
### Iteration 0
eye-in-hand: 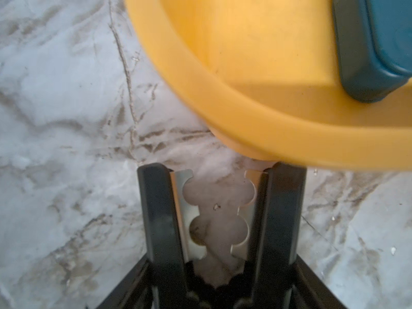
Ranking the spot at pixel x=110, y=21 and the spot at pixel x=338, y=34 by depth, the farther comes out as the spot at pixel x=110, y=21.
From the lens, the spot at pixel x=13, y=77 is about 0.12 m away.

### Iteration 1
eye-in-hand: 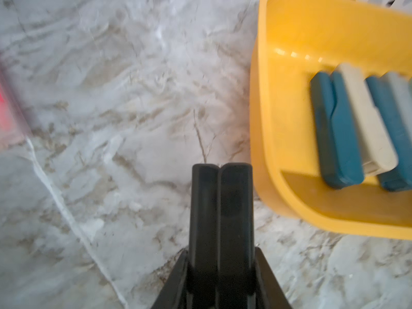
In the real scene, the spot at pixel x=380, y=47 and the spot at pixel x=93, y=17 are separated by 0.38 m, point to point.
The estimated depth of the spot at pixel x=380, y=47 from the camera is 0.22 m.
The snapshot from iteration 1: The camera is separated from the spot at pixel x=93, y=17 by 0.23 m.
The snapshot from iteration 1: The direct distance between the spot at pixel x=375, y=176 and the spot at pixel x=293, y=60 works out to 0.17 m.
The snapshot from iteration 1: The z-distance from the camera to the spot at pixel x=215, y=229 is 0.07 m.
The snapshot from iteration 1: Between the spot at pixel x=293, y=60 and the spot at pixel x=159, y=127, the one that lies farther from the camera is the spot at pixel x=293, y=60.
